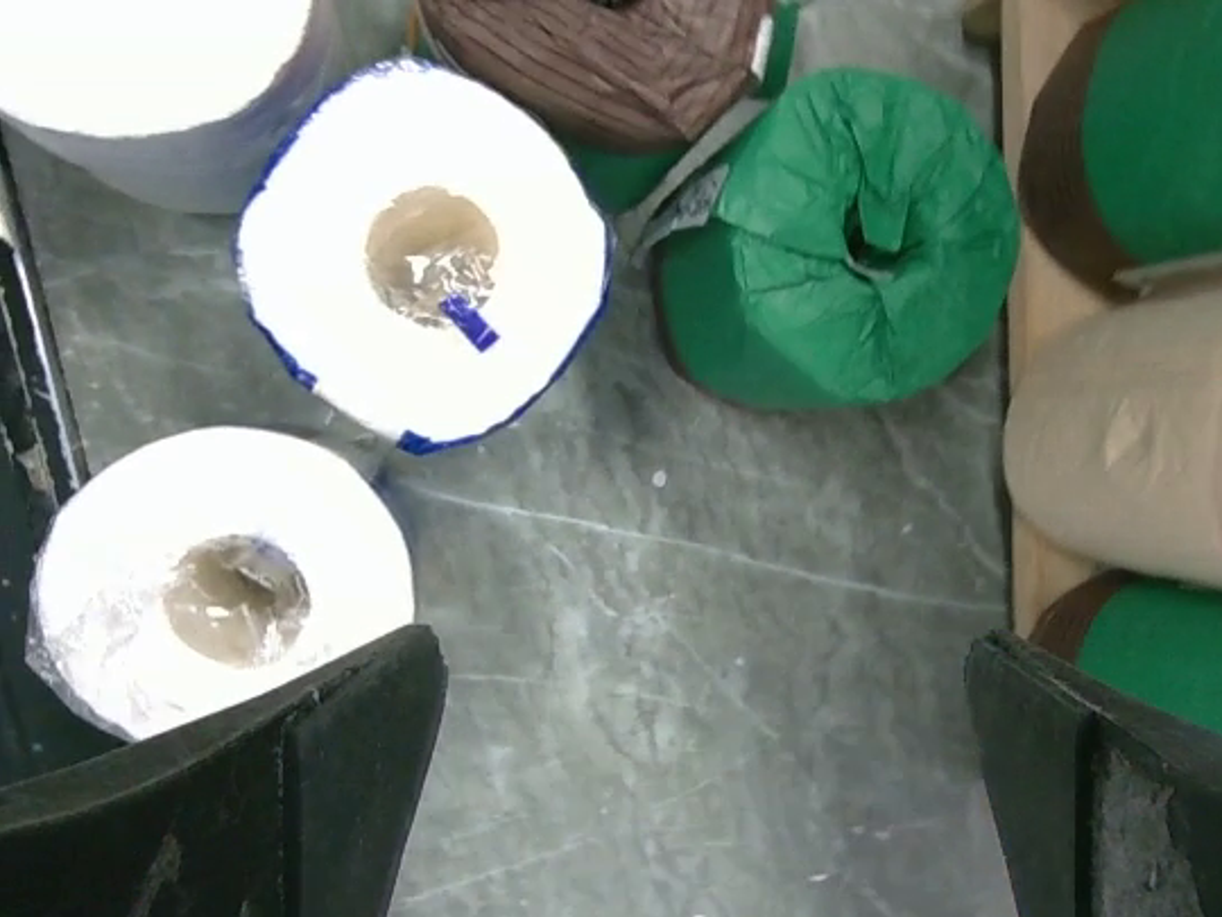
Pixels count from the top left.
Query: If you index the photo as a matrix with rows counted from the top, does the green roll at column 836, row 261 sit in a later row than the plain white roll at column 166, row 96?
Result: Yes.
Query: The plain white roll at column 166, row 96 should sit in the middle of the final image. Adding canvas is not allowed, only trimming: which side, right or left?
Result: Right.
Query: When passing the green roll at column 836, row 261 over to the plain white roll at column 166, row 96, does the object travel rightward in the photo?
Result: No.
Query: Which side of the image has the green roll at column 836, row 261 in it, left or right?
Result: Right.
